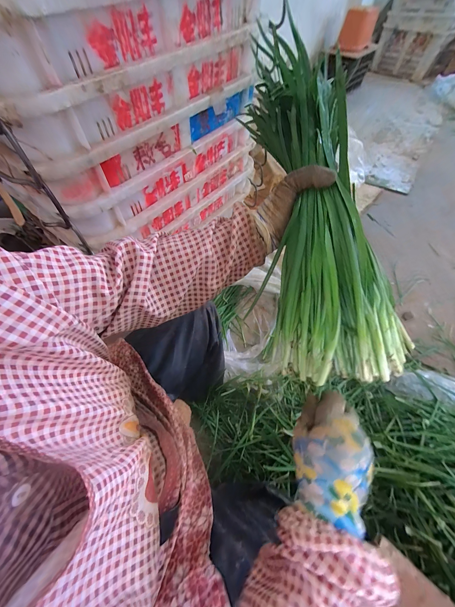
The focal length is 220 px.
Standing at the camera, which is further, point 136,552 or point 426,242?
point 426,242

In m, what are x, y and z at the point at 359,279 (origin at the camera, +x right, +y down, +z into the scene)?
(0.152, -0.027, 0.265)

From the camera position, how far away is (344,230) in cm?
27.6

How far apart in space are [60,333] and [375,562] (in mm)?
318

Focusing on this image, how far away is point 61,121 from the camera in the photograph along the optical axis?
33.0 cm

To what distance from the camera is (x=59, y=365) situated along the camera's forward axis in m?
0.204

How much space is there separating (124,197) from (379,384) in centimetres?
87.2

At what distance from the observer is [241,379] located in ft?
2.436

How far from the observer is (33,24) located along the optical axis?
0.256 meters

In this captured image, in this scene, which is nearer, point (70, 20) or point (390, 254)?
point (70, 20)

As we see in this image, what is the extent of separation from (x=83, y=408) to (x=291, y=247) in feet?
0.961

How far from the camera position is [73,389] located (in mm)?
210

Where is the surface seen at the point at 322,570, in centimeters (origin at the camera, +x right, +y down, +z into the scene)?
(7.7, 21.8, 18.0)

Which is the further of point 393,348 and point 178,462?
point 178,462

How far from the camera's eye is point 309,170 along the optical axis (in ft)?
0.948

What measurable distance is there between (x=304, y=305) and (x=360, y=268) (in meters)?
0.074

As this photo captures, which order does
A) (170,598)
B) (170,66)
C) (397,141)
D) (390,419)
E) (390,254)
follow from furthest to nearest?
(397,141)
(390,254)
(390,419)
(170,66)
(170,598)

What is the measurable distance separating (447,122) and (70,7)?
2.534 m

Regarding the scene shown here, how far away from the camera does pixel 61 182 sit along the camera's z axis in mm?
375

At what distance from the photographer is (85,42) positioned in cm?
30.1

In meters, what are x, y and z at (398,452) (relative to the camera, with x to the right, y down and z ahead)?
(0.422, 0.371, 0.561)

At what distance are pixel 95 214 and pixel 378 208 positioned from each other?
1.415 m

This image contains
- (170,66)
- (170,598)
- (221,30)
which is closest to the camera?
(170,598)
